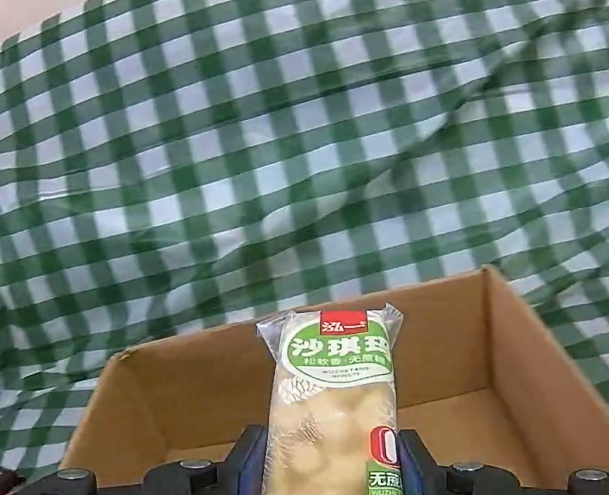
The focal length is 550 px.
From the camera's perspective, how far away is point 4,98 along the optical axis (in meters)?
0.620

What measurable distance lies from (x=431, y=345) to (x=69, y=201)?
1.399 feet

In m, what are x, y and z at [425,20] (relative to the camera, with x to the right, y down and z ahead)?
(0.134, -0.263, 0.595)

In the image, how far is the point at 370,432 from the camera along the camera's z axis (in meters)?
0.127

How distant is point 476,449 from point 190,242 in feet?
1.234

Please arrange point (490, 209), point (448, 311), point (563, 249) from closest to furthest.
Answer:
1. point (448, 311)
2. point (563, 249)
3. point (490, 209)

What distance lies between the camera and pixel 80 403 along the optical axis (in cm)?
56.3

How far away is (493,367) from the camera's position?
39.9 cm

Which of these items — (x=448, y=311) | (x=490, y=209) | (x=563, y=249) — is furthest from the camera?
(x=490, y=209)

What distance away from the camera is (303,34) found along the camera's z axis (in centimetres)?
59.9

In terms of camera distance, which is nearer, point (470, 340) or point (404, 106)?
point (470, 340)

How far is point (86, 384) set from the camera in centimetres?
59.6

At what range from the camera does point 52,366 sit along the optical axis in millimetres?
642

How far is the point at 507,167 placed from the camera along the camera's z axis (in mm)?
601

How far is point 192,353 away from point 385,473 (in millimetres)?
293

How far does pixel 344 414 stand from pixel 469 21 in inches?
22.79

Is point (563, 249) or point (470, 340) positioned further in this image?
point (563, 249)

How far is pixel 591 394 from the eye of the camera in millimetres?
229

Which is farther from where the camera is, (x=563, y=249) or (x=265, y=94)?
(x=265, y=94)

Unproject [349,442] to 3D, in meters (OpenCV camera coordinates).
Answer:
(0.010, 0.045, 0.125)

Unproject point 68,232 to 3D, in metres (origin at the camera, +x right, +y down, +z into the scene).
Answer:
(-0.267, -0.021, 0.593)

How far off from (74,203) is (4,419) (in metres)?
0.261

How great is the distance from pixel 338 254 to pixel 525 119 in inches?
10.53
